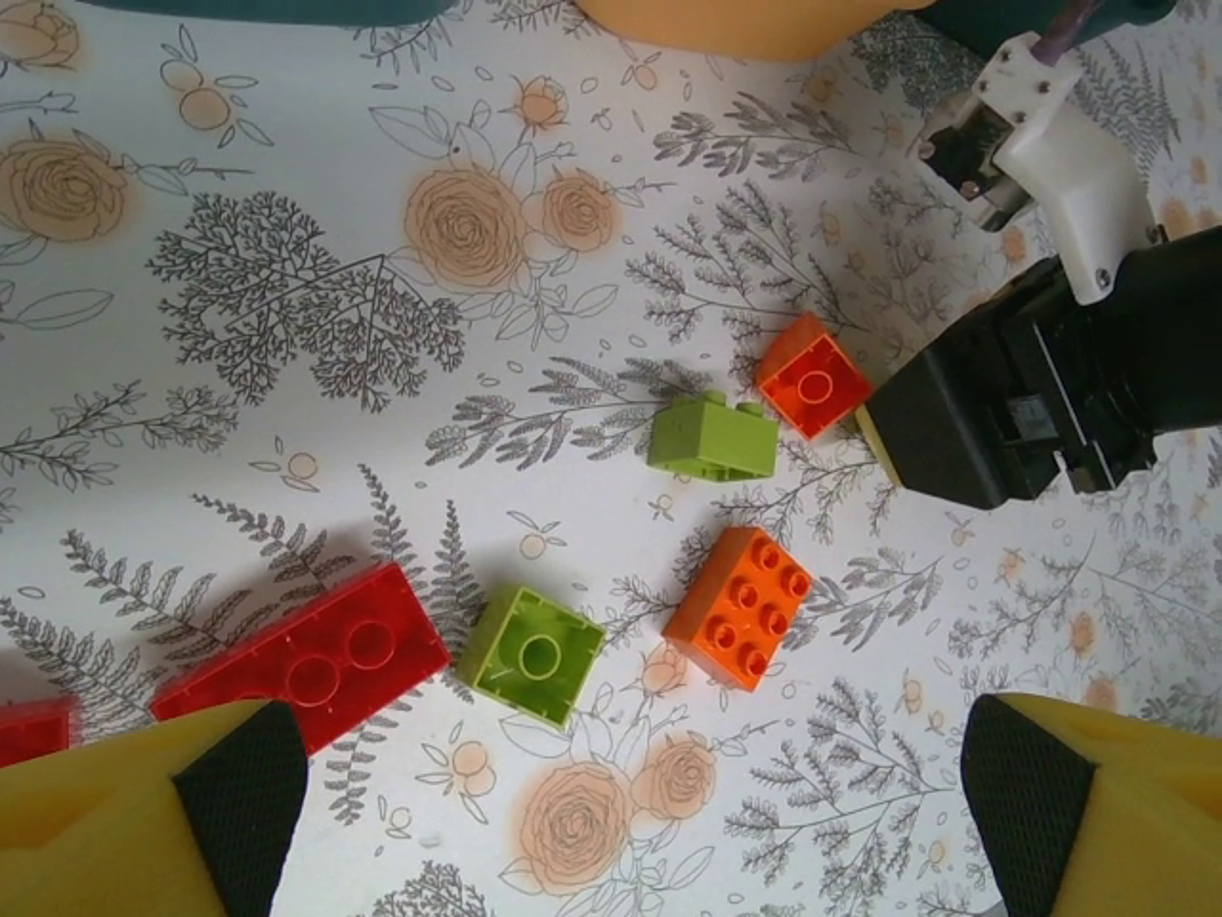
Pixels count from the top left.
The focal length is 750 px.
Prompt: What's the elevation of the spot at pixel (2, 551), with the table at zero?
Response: about 0 cm

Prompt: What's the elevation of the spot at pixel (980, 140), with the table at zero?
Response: about 9 cm

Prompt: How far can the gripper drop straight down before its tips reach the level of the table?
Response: about 14 cm

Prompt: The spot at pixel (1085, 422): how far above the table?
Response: about 10 cm

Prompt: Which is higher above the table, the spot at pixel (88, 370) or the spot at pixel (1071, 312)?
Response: the spot at pixel (1071, 312)

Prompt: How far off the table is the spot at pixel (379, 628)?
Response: about 2 cm

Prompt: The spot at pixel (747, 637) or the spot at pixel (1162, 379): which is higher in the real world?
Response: the spot at pixel (1162, 379)

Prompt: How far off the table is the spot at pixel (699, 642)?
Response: about 2 cm

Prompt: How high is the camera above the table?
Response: about 22 cm

